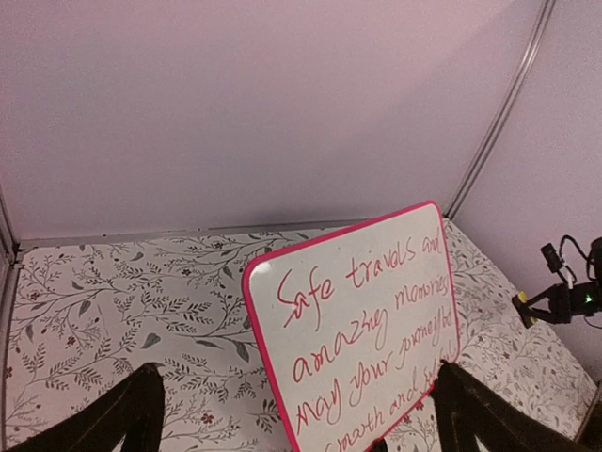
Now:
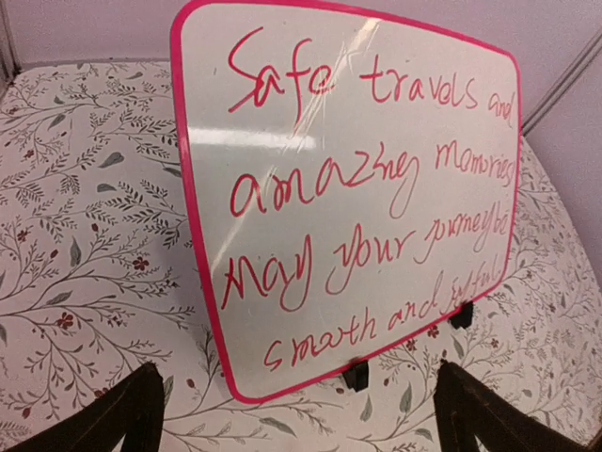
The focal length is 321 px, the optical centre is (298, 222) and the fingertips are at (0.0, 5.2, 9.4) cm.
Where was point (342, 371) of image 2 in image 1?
[369, 450]
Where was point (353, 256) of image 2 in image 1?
[361, 381]
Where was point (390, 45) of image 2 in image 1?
[359, 247]
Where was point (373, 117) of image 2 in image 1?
[357, 297]
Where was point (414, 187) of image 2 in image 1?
[387, 327]
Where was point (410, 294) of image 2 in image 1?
[398, 388]
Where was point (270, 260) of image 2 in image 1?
[318, 399]
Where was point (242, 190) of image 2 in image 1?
[298, 367]
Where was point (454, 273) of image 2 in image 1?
[423, 365]
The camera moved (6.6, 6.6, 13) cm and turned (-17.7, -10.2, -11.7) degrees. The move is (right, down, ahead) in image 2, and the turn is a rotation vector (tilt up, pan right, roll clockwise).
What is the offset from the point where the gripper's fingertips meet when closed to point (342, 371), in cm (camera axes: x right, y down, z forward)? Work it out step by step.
Same point in image 1: (369, 450)
Lens distortion: noticeable, but triangulation still works here
With the camera's turn undone = (369, 450) rotated by (17.7, 10.2, 11.7) degrees = (382, 344)
Parallax in x = 382 - 342 = 40 px
Pixels from centre = 382 - 298 = 84 px
Depth = (focal length * move right - pixels from centre * move ahead) / parallax = (321 * 6.6 - 84 * 13) / 40 = (2118.6 - 1092) / 40 = 1026.6 / 40 = 25.7 cm
Right of the camera ≈ 3.8 cm
Down from the camera ≈ 12.9 cm
Offset = (right, down, depth) - fingertips = (3.8, 12.9, 25.7) - (0.0, 5.2, 9.4) = (3.8, 7.7, 16.3) cm
Between the fingers? no
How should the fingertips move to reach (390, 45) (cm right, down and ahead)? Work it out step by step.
Same point in image 1: (359, 247)
Lens distortion: too large to triangulate
Depth ≈ 19.6 cm
Right of the camera ≈ 6.5 cm
Down from the camera ≈ -12.4 cm
Offset = (right, down, depth) - fingertips = (6.5, -12.4, 19.6) - (0.0, 5.2, 9.4) = (6.5, -17.6, 10.2) cm
Between the fingers? no
